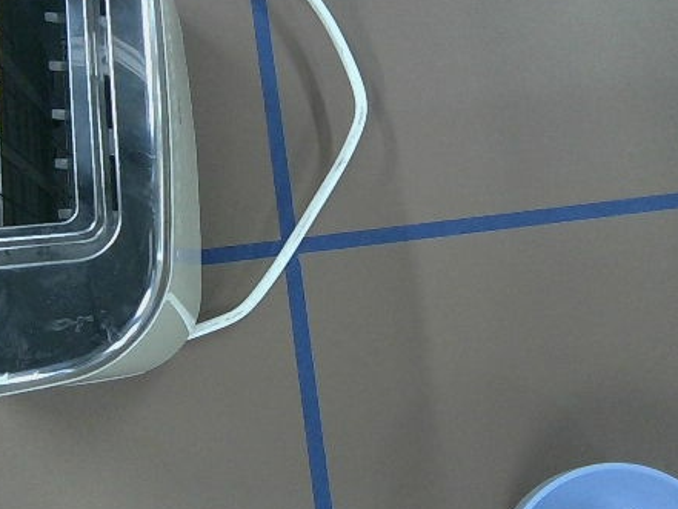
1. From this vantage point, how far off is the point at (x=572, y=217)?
The camera is 0.466 m from the point at (x=572, y=217).
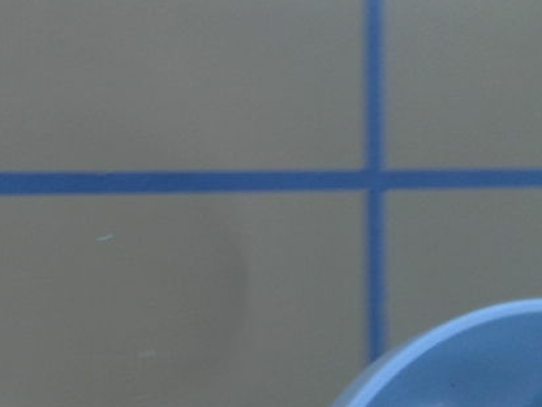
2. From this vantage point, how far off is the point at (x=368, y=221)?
The camera is 0.304 m from the point at (x=368, y=221).
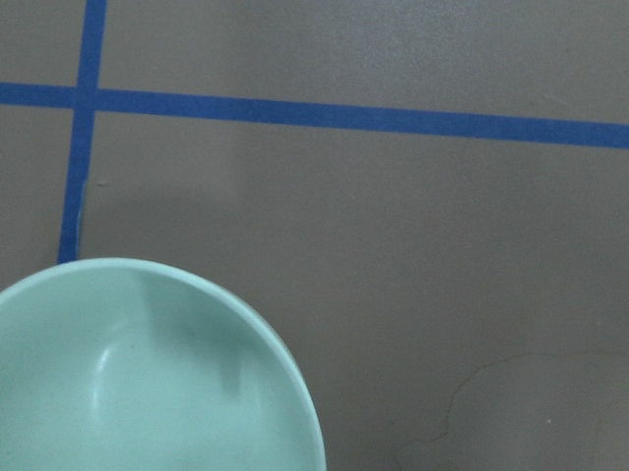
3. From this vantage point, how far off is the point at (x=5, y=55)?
The camera is 0.206 m from the point at (x=5, y=55).
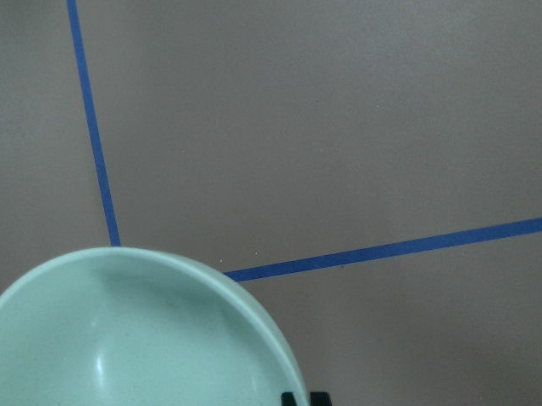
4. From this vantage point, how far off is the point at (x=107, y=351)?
The camera is 0.186 m from the point at (x=107, y=351).
